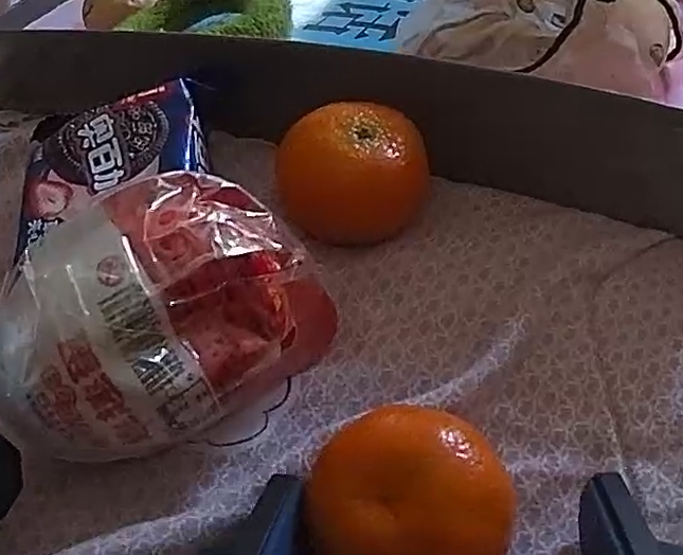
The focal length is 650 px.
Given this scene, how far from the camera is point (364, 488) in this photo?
10.5cm

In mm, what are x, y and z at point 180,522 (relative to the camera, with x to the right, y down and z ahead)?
(-32, 46, 116)

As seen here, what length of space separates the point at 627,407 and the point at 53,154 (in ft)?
0.546

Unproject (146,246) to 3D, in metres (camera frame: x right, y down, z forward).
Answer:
(-0.036, -0.006, 0.117)

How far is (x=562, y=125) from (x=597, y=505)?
0.102 metres

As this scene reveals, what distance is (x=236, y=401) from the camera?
12.7 cm

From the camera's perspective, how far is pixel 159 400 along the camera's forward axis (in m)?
0.115

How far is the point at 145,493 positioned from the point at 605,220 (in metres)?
0.136

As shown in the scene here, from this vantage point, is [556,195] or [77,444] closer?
[77,444]

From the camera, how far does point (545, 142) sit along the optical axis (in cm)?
16.6

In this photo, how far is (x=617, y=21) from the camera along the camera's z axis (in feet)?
0.589

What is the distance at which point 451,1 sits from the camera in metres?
0.212

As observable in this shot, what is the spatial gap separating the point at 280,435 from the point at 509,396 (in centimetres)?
5.0

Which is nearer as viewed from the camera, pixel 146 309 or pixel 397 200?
pixel 146 309

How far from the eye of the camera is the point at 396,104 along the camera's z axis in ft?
0.584

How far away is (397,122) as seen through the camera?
16.5 cm

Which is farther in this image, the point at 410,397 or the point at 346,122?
the point at 346,122
